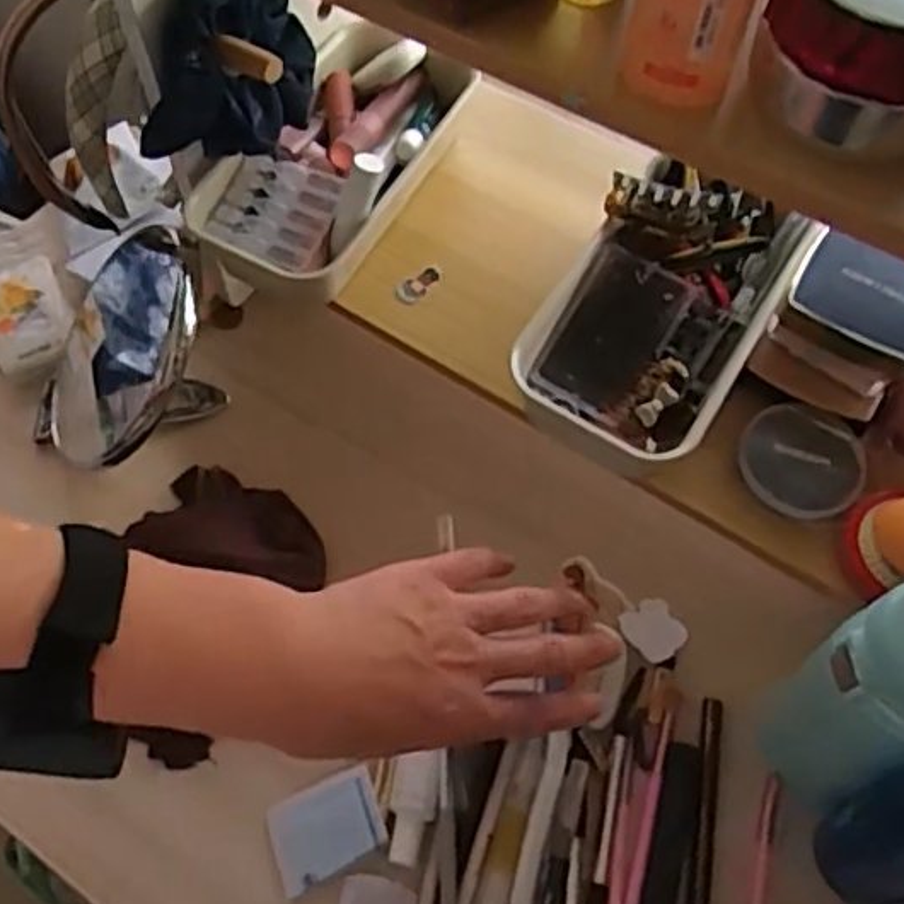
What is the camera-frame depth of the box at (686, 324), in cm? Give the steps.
Edges: (731, 186), (579, 448)
True size parallel to the image plane ≈ 15.9 cm
Apparent size = √((731 - 579)² + (448 - 186)²) = 303 px
Focal length ≈ 960 px
Depth = focal length · true size / apparent size = 960 · 15.9 / 303 = 50.4 cm
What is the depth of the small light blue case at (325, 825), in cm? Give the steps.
Edges: (273, 857), (379, 805)
True size parallel to the image plane ≈ 5.9 cm
Apparent size = √((379 - 273)² + (857 - 805)²) = 118 px
Depth = focal length · true size / apparent size = 960 · 5.9 / 118 = 48.0 cm
